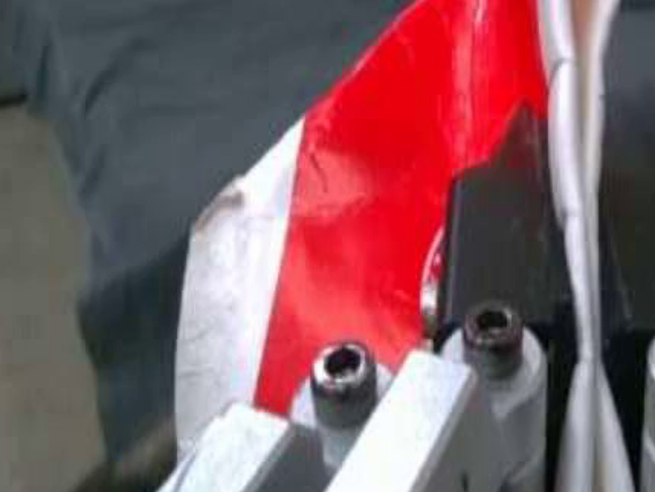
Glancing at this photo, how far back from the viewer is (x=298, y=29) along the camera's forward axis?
2.716 feet

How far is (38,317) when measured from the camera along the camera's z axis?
3.506 feet

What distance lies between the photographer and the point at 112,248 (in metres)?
0.484

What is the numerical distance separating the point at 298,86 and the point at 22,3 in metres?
0.582

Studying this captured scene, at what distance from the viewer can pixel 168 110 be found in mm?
647

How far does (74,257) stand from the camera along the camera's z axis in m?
1.206

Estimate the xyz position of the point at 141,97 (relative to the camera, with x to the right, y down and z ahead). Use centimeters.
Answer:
(-15.4, -9.7, 68.0)

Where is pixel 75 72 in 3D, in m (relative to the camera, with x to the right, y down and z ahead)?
(-0.227, -0.123, 0.747)

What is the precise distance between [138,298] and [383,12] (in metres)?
0.508

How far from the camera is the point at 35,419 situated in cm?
89.8

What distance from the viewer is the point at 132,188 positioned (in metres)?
0.534

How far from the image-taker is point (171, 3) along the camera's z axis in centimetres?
94.8

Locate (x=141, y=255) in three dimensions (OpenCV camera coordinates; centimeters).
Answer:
(-10.5, 0.3, 47.3)

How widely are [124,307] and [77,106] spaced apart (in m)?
0.265

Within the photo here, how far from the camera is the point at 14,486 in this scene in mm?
819
